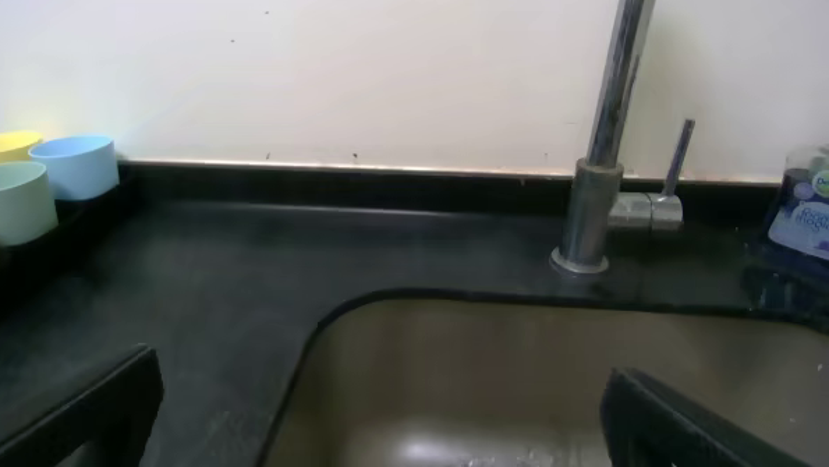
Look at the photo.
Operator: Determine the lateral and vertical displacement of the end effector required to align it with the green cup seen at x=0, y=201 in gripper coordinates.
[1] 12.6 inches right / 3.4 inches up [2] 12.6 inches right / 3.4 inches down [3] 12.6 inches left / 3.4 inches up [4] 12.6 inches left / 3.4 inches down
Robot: [4]
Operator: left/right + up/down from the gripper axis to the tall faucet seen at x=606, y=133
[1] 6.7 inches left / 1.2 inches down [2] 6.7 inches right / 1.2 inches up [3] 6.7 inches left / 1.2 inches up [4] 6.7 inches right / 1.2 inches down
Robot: [4]
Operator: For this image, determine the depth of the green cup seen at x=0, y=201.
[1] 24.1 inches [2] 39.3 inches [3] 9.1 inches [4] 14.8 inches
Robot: [4]
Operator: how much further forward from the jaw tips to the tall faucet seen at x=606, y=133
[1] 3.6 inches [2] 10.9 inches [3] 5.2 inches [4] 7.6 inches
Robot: [2]
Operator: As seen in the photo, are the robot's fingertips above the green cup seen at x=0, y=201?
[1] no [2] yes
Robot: [1]
